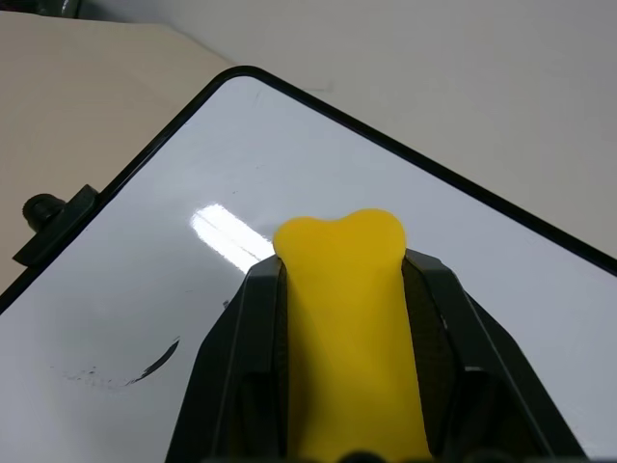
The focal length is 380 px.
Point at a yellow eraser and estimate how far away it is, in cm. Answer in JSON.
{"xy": [354, 395], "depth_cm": 8.2}
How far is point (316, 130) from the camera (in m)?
0.134
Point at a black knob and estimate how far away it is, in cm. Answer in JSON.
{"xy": [41, 207], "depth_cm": 12.8}
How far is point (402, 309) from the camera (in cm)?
8.9
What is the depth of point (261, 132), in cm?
13.6
